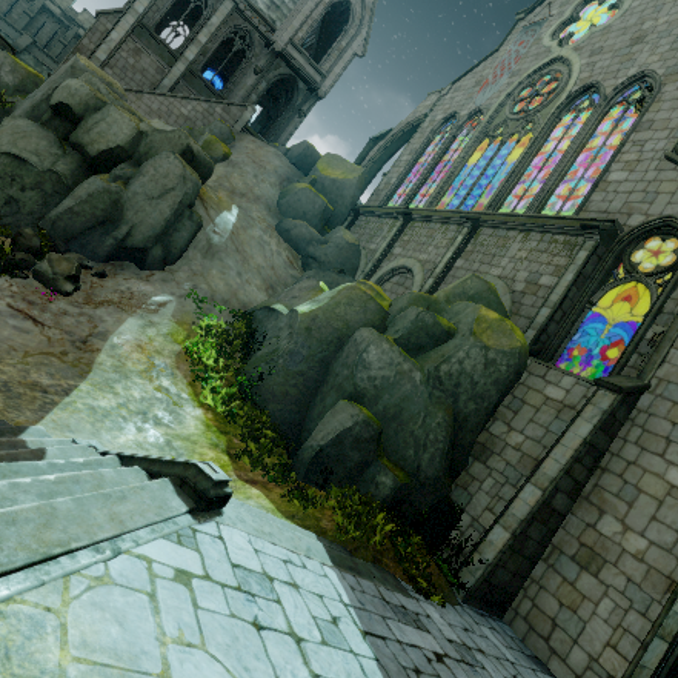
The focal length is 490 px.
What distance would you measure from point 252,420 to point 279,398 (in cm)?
112

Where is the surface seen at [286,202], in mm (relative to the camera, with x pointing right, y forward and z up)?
(-2667, 24873, 7044)

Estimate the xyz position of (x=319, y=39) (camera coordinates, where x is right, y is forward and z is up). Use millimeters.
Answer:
(-1473, 35291, 22200)

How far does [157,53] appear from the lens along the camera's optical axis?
28124 millimetres

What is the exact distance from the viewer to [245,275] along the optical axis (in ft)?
60.5

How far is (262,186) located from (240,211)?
3.65m

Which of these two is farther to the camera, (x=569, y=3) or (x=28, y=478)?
(x=569, y=3)

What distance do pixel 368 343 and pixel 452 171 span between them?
573 inches

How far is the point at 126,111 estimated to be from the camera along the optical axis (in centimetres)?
1704

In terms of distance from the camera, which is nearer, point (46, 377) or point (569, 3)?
point (46, 377)

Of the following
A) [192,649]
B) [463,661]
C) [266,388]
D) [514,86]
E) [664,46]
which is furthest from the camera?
[514,86]

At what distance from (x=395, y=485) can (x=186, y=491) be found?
5595 millimetres

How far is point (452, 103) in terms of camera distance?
27767 mm

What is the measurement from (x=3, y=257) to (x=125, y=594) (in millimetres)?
12026

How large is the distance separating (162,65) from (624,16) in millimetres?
23998

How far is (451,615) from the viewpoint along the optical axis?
31.0 ft

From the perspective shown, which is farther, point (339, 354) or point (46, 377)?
point (339, 354)

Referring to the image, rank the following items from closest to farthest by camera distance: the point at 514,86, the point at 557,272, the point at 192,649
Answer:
1. the point at 192,649
2. the point at 557,272
3. the point at 514,86

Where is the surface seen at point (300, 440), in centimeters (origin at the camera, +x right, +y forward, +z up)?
(-101, 1319, -265)

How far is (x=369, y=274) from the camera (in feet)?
76.8

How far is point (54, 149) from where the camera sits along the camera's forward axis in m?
16.5

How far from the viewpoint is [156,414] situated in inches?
430

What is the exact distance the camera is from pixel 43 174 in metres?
16.1
